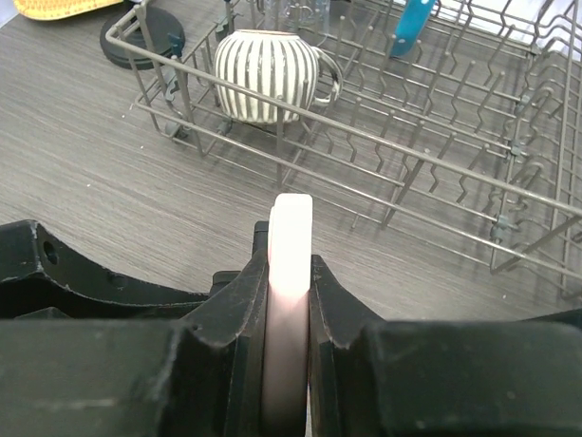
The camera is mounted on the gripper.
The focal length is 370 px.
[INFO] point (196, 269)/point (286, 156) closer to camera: point (196, 269)
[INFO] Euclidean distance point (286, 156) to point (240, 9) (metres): 0.280
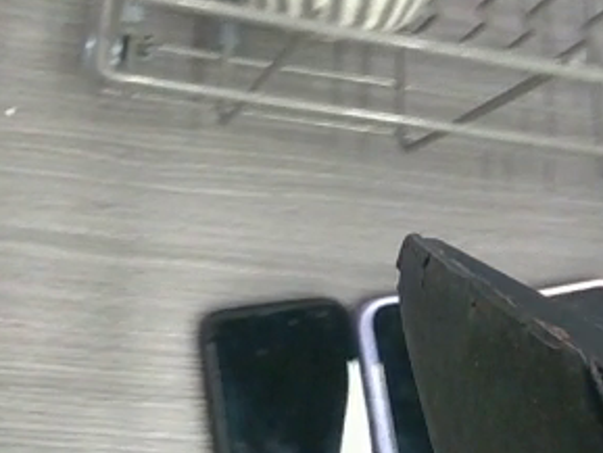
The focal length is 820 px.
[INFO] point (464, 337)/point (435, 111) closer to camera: point (464, 337)
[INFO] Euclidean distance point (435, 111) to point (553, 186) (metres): 0.077
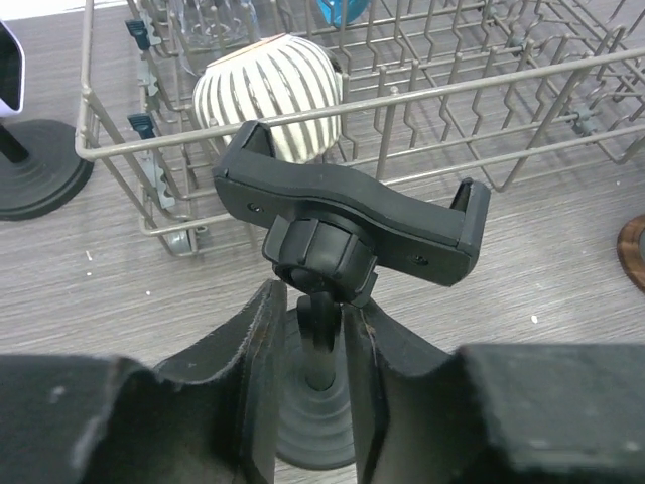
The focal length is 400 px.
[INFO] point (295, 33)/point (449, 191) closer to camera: point (449, 191)
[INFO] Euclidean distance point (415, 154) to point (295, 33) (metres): 0.204
